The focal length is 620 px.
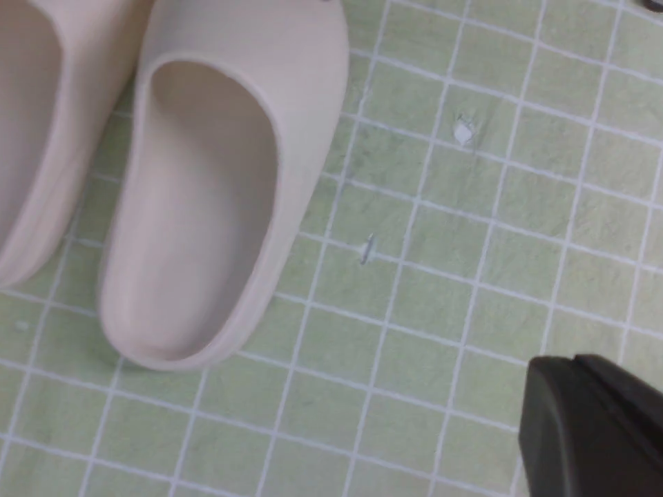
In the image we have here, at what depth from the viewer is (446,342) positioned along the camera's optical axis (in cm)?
39.0

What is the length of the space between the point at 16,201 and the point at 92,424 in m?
0.136

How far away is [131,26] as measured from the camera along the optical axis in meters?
0.338

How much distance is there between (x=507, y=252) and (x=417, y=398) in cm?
10.8

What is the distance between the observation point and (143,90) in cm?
30.4

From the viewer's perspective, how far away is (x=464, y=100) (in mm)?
406

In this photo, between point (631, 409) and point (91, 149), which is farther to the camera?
point (91, 149)

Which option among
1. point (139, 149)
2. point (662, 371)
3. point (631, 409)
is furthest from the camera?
point (662, 371)

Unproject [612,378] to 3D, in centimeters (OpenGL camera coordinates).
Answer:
(4.7, -2.2, -10.7)

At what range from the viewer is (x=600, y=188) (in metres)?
0.410

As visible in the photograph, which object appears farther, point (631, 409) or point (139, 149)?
point (139, 149)

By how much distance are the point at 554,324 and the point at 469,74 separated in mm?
167

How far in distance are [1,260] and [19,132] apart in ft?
0.259

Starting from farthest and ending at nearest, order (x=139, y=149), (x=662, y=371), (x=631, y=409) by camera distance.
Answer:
(x=662, y=371) > (x=139, y=149) > (x=631, y=409)

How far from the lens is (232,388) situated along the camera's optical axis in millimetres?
374

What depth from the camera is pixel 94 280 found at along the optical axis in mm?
372

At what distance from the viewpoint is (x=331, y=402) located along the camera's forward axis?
37.9 centimetres

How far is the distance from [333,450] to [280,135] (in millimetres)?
190

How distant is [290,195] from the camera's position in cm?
33.6

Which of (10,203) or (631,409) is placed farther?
(10,203)

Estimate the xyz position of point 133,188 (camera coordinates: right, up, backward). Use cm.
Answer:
(-10.7, 3.3, -33.5)

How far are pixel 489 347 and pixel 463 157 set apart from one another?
121 mm

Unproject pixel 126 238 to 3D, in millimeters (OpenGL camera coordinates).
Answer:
(-114, 6, -342)
